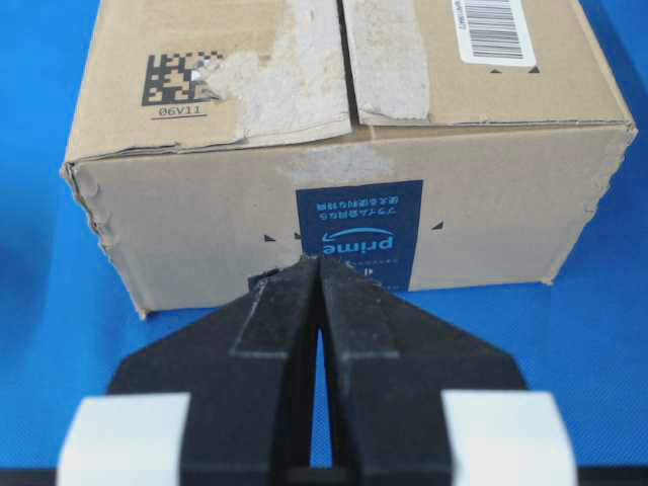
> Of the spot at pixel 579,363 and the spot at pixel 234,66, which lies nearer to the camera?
spot at pixel 234,66
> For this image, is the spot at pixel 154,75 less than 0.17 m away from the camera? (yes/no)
No.
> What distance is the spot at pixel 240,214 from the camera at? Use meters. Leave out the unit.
0.26
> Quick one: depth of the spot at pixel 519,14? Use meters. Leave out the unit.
0.27
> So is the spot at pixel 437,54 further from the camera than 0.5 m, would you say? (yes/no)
No.
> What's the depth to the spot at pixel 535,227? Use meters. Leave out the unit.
0.28
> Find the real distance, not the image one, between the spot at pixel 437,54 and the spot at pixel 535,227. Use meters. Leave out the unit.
0.08
